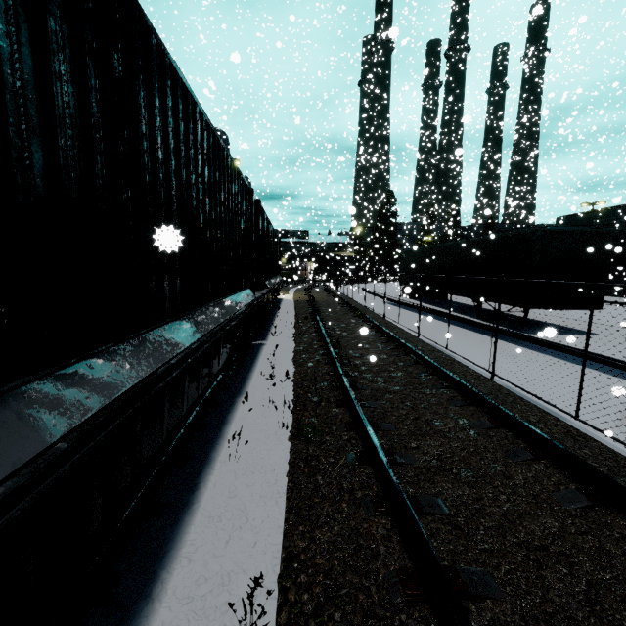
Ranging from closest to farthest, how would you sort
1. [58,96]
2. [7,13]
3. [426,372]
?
[7,13] < [58,96] < [426,372]

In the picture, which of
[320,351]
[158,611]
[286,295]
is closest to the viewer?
[158,611]

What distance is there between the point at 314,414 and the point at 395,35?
16.0ft

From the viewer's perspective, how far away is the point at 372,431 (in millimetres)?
3826

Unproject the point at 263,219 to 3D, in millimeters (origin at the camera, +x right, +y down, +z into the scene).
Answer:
(-1655, -3129, 10484)

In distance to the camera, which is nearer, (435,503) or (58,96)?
(58,96)

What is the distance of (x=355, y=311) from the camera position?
47.3ft

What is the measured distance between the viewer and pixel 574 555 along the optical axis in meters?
2.46

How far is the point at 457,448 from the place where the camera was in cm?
390

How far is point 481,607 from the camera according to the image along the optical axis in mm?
2057

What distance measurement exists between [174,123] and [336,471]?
3.94 m

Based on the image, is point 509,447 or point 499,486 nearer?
point 499,486

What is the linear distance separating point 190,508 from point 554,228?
12783 millimetres

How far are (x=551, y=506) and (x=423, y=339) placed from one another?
788 cm

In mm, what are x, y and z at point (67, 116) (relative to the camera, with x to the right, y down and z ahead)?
(-1252, -998, 1593)

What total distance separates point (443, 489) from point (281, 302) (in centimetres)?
1651

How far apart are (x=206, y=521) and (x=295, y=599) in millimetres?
969

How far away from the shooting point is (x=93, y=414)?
5.00 feet

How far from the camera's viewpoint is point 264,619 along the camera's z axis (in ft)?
6.73

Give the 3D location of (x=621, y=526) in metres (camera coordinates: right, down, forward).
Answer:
(2.68, 1.86, 2.72)

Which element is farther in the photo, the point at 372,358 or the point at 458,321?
the point at 458,321

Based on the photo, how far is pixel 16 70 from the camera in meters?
1.31

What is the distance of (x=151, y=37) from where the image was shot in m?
2.48
